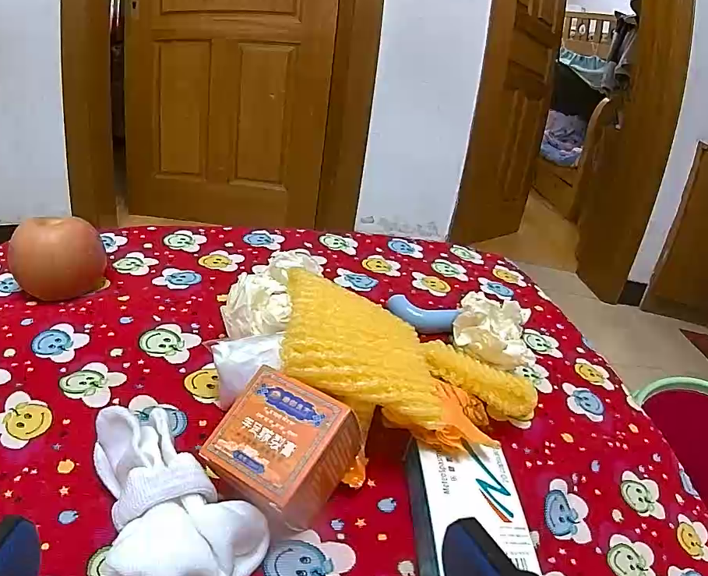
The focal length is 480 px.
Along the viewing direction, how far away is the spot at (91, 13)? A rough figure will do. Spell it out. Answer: One hundred seventeen centimetres.
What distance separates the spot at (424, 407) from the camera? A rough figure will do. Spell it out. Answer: Twenty centimetres.
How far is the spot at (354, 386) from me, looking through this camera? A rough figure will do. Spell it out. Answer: Nineteen centimetres.
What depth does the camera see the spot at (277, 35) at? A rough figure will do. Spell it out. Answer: One hundred fifty-two centimetres.
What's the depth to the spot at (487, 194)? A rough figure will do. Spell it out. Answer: Two hundred thirteen centimetres.
